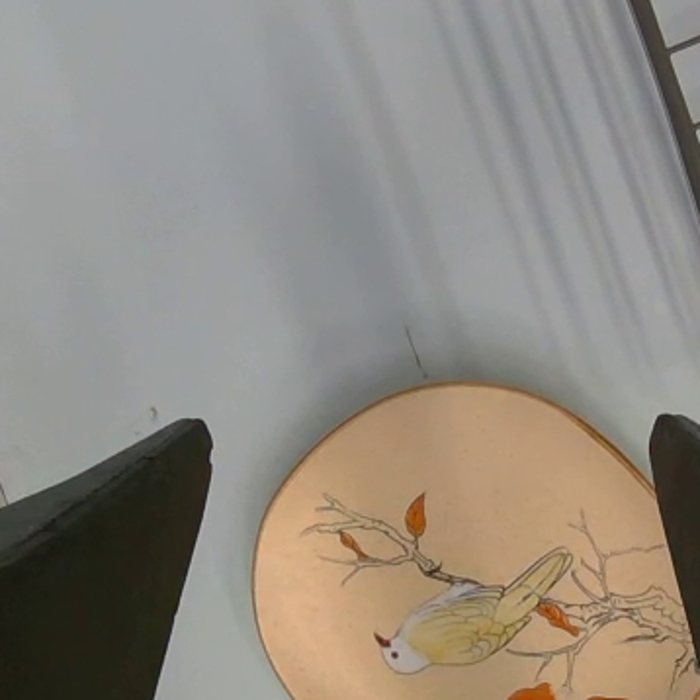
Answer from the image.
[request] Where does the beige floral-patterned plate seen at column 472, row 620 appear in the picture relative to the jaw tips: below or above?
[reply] Below
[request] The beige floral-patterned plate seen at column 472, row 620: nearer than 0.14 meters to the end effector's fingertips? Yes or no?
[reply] No
